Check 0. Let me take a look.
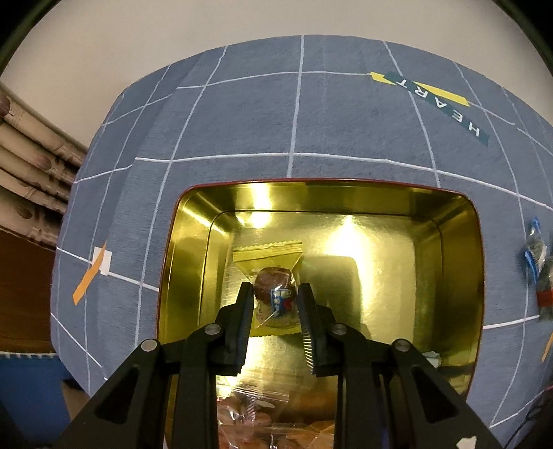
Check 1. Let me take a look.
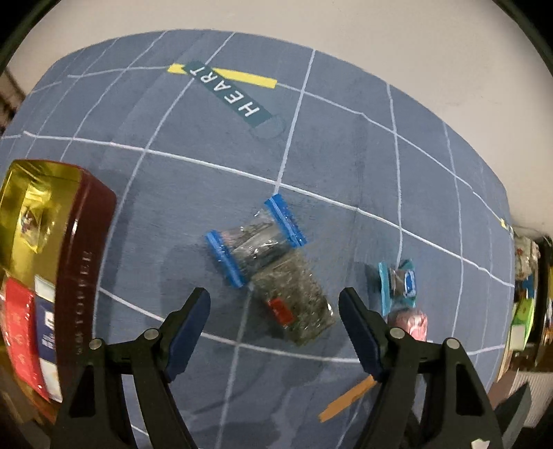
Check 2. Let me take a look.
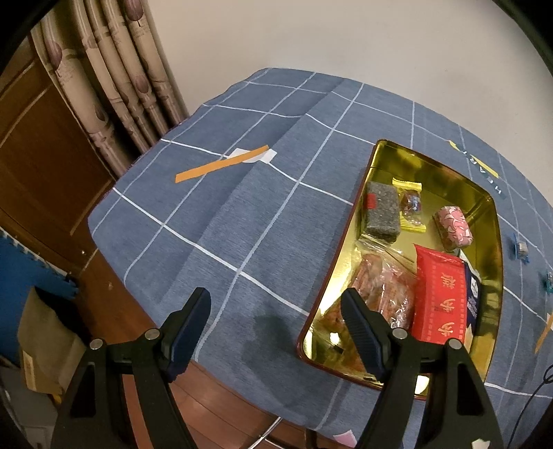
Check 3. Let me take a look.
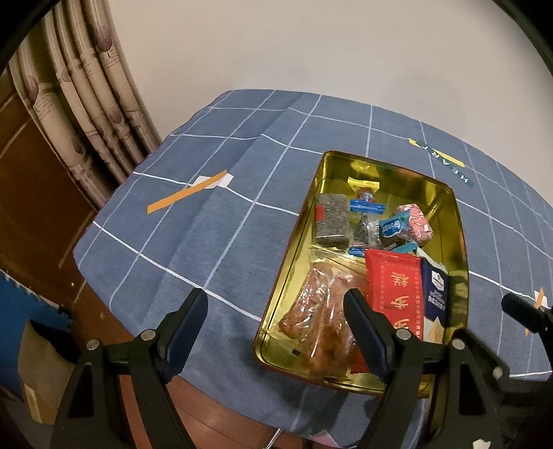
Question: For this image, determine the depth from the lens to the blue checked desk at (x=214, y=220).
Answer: The range from the camera to the blue checked desk at (x=214, y=220) is 244 millimeters.

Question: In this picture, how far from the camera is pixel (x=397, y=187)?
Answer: Measured from the camera, pixel (x=397, y=187) is 239 millimeters away.

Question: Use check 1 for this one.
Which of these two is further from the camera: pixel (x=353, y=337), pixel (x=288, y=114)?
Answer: Comparing pixel (x=288, y=114) and pixel (x=353, y=337), the more distant object is pixel (x=288, y=114).

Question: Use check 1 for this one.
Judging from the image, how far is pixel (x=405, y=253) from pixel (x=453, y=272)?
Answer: Taking depth into account, pixel (x=405, y=253) and pixel (x=453, y=272) are 96 millimeters apart.

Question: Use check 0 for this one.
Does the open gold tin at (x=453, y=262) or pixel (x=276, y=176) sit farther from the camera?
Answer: Depth comparison of the open gold tin at (x=453, y=262) and pixel (x=276, y=176): the farther is pixel (x=276, y=176).

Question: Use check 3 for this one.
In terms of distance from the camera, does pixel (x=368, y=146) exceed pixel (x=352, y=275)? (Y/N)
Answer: Y

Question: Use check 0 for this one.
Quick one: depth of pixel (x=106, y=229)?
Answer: Along the camera's viewing axis, pixel (x=106, y=229) is 195 millimeters out.

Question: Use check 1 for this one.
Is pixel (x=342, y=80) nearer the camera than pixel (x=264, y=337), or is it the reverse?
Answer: From the camera's viewpoint, the closer of pixel (x=342, y=80) and pixel (x=264, y=337) is pixel (x=264, y=337).

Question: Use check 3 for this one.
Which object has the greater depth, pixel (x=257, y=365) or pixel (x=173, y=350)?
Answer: Of pixel (x=257, y=365) and pixel (x=173, y=350), the more distant from the viewpoint is pixel (x=257, y=365).

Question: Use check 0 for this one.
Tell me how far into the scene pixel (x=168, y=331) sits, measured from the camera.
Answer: The z-distance from the camera to pixel (x=168, y=331) is 103 millimeters.

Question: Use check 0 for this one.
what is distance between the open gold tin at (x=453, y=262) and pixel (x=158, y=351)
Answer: Measured point to point, the open gold tin at (x=453, y=262) and pixel (x=158, y=351) are 166 millimeters apart.

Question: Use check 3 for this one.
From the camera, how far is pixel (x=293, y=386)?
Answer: Measured from the camera, pixel (x=293, y=386) is 153 millimeters away.

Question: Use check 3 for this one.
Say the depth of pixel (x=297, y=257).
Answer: The distance from the camera to pixel (x=297, y=257) is 210 millimeters.

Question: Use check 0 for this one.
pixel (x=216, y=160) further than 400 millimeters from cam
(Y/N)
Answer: N

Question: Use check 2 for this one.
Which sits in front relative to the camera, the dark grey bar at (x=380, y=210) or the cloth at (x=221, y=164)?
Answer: Checking the dark grey bar at (x=380, y=210) against the cloth at (x=221, y=164), the one with less depth is the dark grey bar.

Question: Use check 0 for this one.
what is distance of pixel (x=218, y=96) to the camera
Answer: Measured from the camera, pixel (x=218, y=96) is 207 millimeters away.

